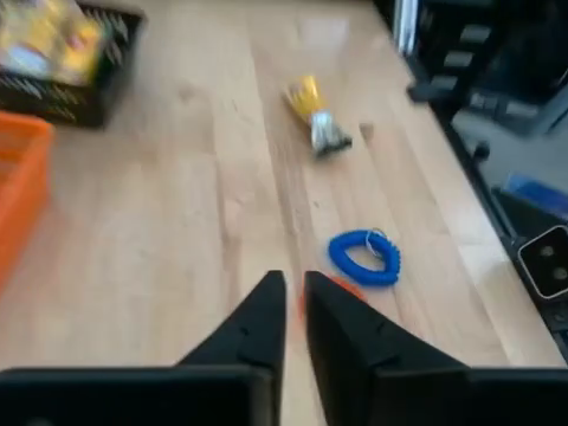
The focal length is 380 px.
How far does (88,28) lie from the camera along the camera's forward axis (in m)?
0.312

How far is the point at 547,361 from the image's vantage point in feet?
0.926

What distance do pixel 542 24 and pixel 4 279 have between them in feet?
2.546

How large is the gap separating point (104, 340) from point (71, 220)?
9.0 centimetres

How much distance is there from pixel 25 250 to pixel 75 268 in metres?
0.035

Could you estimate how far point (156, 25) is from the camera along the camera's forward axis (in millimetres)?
417

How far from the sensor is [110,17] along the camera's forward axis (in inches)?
12.82

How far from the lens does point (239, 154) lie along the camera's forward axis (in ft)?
1.081

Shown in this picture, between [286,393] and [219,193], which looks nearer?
[286,393]

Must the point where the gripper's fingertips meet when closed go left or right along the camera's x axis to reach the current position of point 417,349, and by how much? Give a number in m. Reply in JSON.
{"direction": "right", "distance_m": 0.019}

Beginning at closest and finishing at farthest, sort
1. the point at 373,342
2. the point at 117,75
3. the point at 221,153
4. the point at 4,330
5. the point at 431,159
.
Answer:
the point at 373,342 → the point at 4,330 → the point at 117,75 → the point at 221,153 → the point at 431,159

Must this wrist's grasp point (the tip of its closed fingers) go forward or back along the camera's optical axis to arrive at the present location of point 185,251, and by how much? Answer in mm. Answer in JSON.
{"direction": "forward", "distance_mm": 154}

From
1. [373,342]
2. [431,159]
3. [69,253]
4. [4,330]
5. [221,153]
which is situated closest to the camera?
[373,342]

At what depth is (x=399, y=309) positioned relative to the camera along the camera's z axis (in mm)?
279

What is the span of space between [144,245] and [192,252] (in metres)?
0.033

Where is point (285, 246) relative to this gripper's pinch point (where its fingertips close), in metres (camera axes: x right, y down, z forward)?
(-0.002, 0.005, 0.176)

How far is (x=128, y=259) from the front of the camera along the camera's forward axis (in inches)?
9.87

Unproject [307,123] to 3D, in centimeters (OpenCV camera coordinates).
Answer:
(2.1, -8.4, 36.5)

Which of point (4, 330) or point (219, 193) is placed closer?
point (4, 330)

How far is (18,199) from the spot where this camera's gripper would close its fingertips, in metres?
0.181

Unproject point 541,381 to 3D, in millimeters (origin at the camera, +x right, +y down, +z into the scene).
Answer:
(24, 16, 36)

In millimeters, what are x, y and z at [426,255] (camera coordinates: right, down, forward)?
(113, 34, 312)

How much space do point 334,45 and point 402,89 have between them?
0.328 feet

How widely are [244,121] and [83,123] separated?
0.138 meters

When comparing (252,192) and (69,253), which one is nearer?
(69,253)

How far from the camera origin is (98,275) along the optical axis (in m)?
0.240

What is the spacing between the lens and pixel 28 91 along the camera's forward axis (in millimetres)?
270
